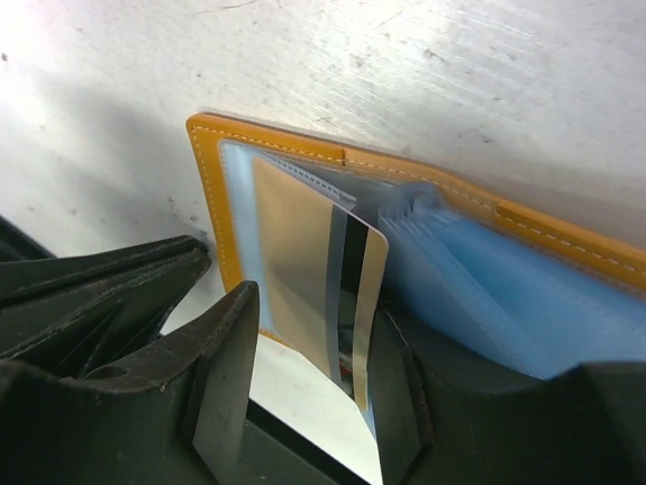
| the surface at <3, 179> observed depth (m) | 0.26 |
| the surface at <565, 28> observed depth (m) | 0.08 |
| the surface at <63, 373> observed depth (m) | 0.16 |
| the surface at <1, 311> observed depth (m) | 0.14 |
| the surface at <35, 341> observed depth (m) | 0.14 |
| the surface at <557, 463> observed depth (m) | 0.04 |
